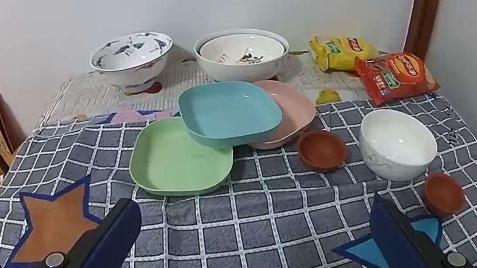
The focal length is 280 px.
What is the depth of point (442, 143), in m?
0.40
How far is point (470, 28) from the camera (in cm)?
51.4
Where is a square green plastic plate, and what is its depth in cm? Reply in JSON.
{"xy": [169, 164], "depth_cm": 38.0}
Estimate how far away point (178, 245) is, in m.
0.28
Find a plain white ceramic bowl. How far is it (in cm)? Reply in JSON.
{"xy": [397, 146], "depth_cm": 38.6}
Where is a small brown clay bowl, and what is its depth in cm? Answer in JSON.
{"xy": [321, 150], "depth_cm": 39.7}
